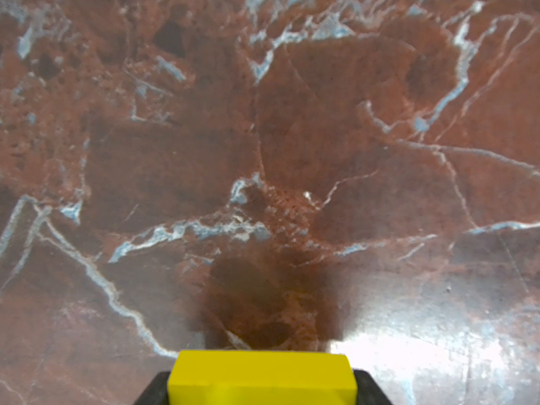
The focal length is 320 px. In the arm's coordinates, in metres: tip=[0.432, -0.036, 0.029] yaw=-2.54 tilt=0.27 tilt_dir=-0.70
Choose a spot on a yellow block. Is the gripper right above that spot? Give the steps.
Yellow block: at (269, 404)
Spot straight below the gripper: (263, 387)
Offset right in the picture ≈ 0.003 m
Offset up in the picture ≈ 0.004 m
Picture right, in the arm's axes = (cos(yaw), sin(yaw)) = (cos(-2.54), sin(-2.54)) = (-0.824, -0.566)
Picture up, in the arm's axes = (-sin(yaw), cos(yaw)) = (0.566, -0.824)
Move = offset right × picture right + offset up × picture up = 0.003 × (-0.824, -0.566) + 0.004 × (0.566, -0.824) = (0.000, -0.005) m
New position = tip + move = (0.432, -0.036) + (0.000, -0.005) = (0.432, -0.041) m
Distance to move = √(0.000² + (-0.005)²) = 0.005 m
Lined up (within 0.02 m)? 0.005 < 0.02, so yes
